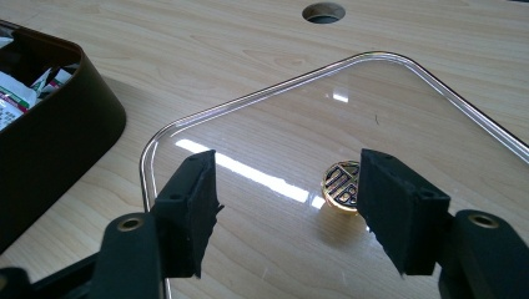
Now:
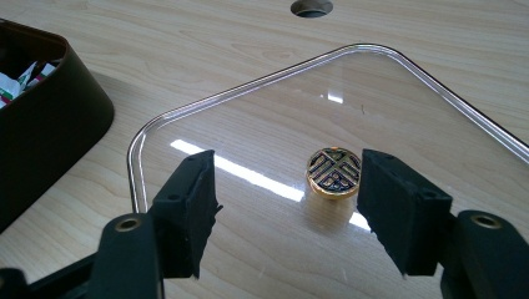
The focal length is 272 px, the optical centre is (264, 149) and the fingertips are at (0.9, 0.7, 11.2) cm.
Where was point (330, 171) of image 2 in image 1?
[346, 185]
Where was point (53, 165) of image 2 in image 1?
[66, 172]
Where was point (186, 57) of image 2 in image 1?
[198, 63]
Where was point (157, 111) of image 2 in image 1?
[169, 118]
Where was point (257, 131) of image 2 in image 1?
[270, 140]
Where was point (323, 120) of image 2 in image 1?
[337, 129]
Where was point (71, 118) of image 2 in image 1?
[85, 126]
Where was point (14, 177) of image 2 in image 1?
[29, 185]
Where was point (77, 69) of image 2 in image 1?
[93, 77]
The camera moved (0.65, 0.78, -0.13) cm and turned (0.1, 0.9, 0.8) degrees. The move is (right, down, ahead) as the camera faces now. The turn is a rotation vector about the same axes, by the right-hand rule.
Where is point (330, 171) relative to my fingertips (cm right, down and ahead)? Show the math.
In image 1: (346, 185)
Lens distortion: small, but the point shifts too little to triangulate reliably
Depth by eye ≈ 15.4 cm
Right of the camera = (x − centre x) × depth ÷ focal length = (330 − 264) × 15.4 ÷ 272 = 3.7 cm
Down from the camera = (y − centre y) × depth ÷ focal length = (171 − 149) × 15.4 ÷ 272 = 1.2 cm
Offset = (right, down, depth) − fingertips = (3.7, 1.2, 15.4) − (0.9, 0.7, 11.2) = (2.8, 0.5, 4.2) cm
Is that point where the fingertips would close? no
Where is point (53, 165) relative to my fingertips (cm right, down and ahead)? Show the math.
In image 1: (66, 172)
Lens distortion: small
Without the rotation = (66, 172) rotated by (-0.1, -0.9, -0.8) degrees = (60, 176)
Shift in y = 176 − 165 = 11 px
Pixels from centre = 176 − 149 = 27 px
Depth = (focal length × move down − pixels from centre × move ahead) ÷ shift = (272 × 0.78 − 27 × (-0.13)) ÷ 11 = (212.16 − (-3.51)) ÷ 11 = 215.67 ÷ 11 = 19.6 cm
Right of the camera ≈ -15.4 cm
Down from the camera ≈ 1.1 cm
Offset = (right, down, depth) − fingertips = (-15.4, 1.1, 19.6) − (0.9, 0.7, 11.2) = (-16.3, 0.4, 8.4) cm
Is that point where the fingertips would close? no
